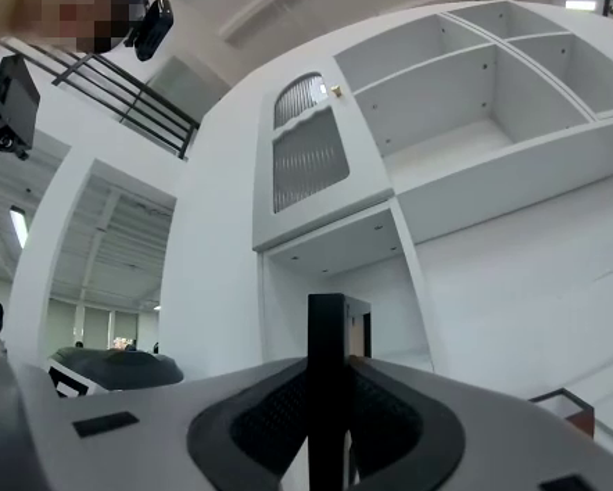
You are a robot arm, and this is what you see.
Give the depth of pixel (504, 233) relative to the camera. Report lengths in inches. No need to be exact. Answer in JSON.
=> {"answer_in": 15}
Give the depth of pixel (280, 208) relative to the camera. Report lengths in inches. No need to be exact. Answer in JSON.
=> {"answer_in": 17}
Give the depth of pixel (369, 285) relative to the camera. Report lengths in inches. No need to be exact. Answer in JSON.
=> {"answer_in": 21}
